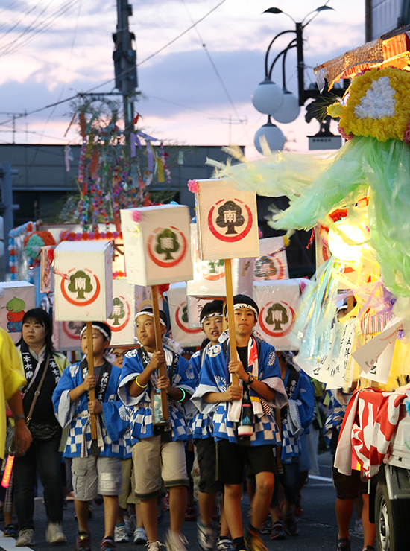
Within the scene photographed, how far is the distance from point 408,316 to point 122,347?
917 cm

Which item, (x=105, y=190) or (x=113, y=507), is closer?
(x=113, y=507)

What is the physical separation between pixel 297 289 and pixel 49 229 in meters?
13.9

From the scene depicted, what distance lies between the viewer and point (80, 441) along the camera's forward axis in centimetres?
1231

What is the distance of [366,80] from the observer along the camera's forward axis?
8.39 m

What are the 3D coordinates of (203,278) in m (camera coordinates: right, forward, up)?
(-0.02, 14.39, -0.02)

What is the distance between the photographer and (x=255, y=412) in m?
10.8

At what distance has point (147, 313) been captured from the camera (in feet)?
40.5

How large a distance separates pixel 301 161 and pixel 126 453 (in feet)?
15.9

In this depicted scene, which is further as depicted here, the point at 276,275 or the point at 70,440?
the point at 276,275

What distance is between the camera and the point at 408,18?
801 inches

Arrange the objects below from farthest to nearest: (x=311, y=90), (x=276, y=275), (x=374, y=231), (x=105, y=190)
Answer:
(x=105, y=190), (x=311, y=90), (x=276, y=275), (x=374, y=231)

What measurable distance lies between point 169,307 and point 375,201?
30.1 feet

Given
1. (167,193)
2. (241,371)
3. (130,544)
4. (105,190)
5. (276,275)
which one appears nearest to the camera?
(241,371)

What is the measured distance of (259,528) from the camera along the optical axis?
34.7ft

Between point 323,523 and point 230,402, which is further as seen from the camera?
point 323,523

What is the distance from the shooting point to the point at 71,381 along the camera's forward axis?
498 inches

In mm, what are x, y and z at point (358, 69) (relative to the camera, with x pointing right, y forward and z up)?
(845, 8824, 1132)

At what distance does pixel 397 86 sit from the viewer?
8.14 metres

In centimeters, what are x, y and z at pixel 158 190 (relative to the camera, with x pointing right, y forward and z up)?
(-149, 5134, 273)

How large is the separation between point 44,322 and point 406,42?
588cm

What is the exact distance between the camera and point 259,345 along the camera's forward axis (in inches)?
446

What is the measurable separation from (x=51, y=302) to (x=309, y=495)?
4718 mm
